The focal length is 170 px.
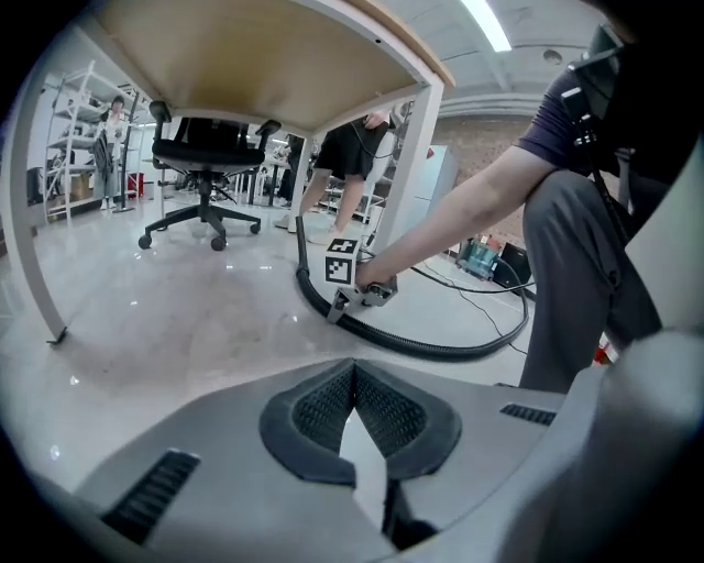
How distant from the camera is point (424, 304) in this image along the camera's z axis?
649mm

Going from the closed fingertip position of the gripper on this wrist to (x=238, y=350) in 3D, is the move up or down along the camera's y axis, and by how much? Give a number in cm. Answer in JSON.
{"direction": "down", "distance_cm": 8.6}

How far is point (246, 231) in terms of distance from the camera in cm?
96.0

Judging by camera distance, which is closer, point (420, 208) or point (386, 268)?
point (386, 268)

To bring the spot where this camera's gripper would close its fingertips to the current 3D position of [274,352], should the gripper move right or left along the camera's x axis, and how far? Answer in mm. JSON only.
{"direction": "left", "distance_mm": 161}

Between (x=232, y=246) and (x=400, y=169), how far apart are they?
0.777 metres

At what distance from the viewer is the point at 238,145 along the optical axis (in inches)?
28.58

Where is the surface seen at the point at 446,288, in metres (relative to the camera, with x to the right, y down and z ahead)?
(0.558, 0.056, 0.898)

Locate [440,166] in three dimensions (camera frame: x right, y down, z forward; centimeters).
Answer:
(124.4, -157.0, 188.9)

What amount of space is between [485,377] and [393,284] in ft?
1.260

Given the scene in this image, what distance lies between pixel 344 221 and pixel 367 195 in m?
2.445

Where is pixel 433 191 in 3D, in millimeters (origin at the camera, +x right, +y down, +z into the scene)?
(1162, -1228, 2036)

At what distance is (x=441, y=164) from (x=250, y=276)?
263.2 centimetres

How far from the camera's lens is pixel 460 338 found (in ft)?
1.605

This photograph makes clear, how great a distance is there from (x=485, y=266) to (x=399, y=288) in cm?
126.5

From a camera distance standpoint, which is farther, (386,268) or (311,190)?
(311,190)

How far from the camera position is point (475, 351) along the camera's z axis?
0.394m

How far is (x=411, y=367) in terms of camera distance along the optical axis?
1.138ft

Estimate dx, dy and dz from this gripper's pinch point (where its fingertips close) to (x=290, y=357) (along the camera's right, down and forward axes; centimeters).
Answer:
(-12.6, 10.2, 18.9)

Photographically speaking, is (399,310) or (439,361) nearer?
(439,361)

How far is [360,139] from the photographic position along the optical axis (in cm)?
79.2

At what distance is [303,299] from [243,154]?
68.5 centimetres

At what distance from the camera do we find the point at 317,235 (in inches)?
40.99

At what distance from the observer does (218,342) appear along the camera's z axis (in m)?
0.271

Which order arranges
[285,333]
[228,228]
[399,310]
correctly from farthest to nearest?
[228,228] > [399,310] > [285,333]

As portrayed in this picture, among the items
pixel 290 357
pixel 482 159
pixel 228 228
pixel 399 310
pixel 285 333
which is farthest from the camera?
pixel 482 159

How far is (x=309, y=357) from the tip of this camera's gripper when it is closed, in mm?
245
